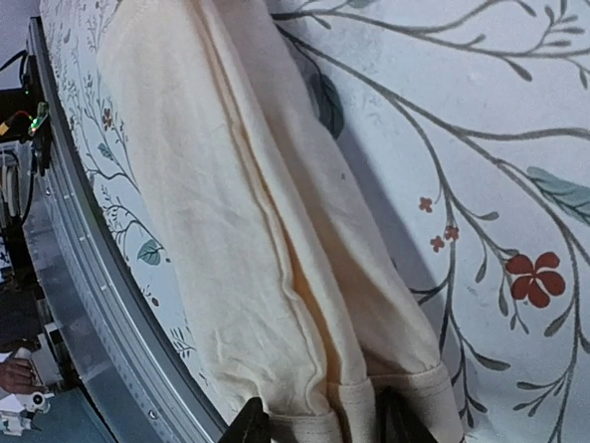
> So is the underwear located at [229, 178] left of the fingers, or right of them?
left
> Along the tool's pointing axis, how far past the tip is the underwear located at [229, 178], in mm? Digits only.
24
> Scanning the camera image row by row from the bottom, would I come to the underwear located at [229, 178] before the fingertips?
no
